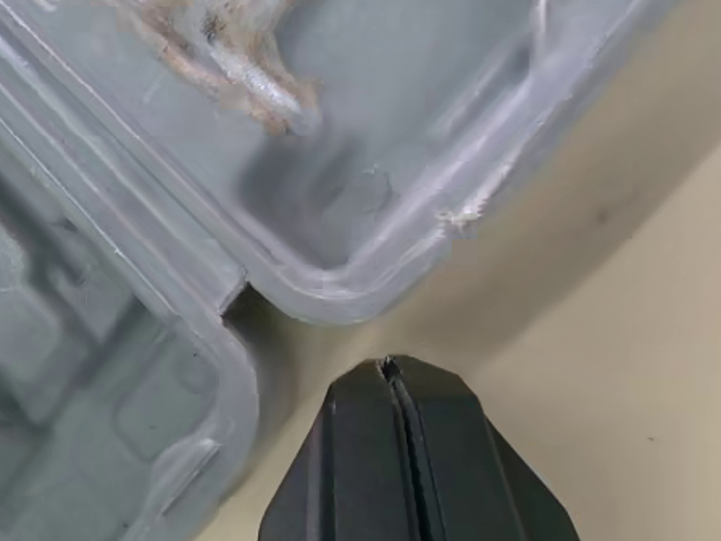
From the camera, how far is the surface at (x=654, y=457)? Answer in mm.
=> It's roughly 97 millimetres from the lens.
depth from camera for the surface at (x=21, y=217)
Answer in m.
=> 0.119 metres or so.
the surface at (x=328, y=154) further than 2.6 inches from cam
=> Yes
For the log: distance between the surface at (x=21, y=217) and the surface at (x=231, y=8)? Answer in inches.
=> ~2.2 inches
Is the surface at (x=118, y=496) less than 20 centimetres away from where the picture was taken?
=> Yes
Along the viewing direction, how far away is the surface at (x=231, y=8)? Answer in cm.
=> 11.5 centimetres, roughly.
